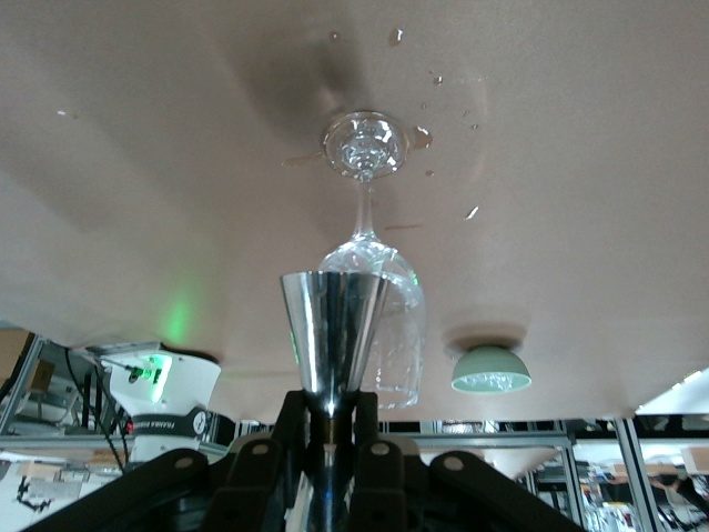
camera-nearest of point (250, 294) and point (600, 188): Point (600, 188).
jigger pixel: (332, 333)
